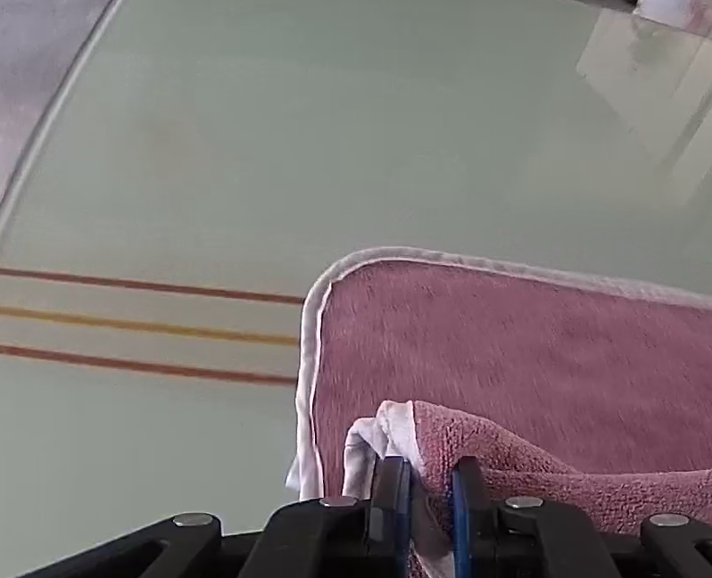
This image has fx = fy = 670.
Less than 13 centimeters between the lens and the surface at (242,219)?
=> nope
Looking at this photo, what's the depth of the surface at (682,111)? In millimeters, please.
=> roughly 417 millimeters
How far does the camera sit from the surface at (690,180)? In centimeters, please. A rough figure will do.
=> roughly 37 centimeters
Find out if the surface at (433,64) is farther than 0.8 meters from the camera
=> nope
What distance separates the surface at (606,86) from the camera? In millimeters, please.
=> roughly 417 millimeters
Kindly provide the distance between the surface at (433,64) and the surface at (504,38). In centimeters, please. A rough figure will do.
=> roughly 7 centimeters
